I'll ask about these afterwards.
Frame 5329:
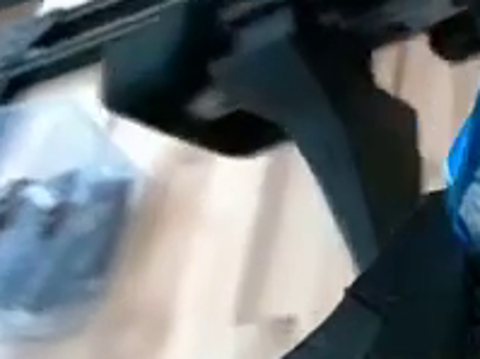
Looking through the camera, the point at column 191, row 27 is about 215 mm away.
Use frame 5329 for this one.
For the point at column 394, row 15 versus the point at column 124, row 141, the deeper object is the point at column 124, row 141.
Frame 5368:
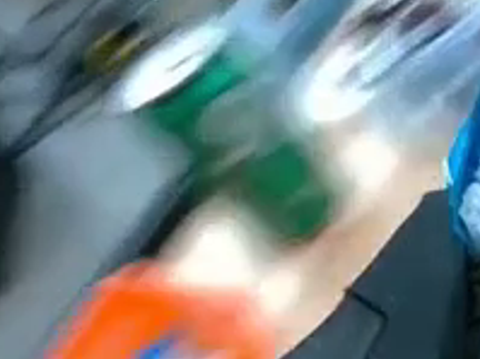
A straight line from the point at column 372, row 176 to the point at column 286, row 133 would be 69 mm long.
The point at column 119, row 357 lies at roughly 429 mm from the camera.
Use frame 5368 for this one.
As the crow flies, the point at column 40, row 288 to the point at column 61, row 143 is 667 mm.
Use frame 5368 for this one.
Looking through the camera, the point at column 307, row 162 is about 421 mm away.
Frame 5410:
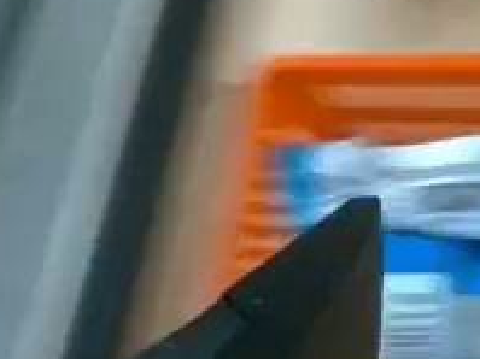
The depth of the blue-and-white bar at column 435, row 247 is 229 mm.
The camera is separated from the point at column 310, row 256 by 86 mm.
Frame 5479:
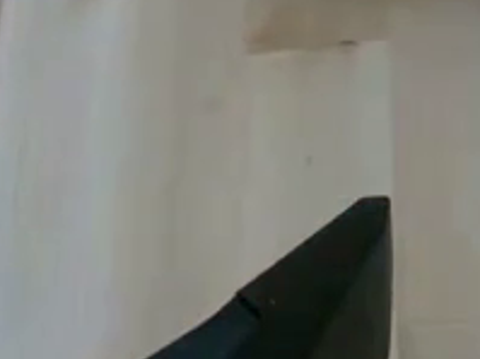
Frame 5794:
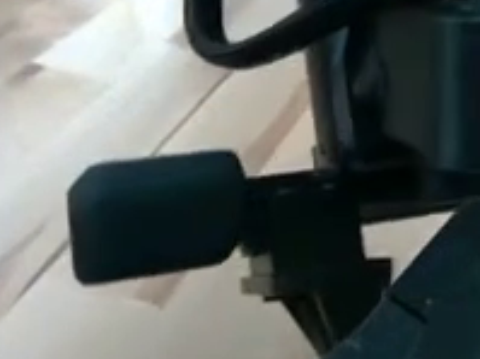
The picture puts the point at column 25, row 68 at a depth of 391 mm.
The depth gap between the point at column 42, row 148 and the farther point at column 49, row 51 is 59 mm.
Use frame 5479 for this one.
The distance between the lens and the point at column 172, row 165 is 235 mm.
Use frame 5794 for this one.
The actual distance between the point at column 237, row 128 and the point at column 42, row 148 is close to 78 mm.
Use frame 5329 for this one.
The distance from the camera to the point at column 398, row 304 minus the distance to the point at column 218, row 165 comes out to -473 mm.
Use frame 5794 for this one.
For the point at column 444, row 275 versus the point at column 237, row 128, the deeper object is the point at column 237, row 128.
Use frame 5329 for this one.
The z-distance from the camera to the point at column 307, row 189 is 478 mm.
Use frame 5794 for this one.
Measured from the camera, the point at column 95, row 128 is 354 mm away.
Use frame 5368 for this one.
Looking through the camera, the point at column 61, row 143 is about 2797 mm away.
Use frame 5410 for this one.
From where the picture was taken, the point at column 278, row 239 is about 245 mm away.
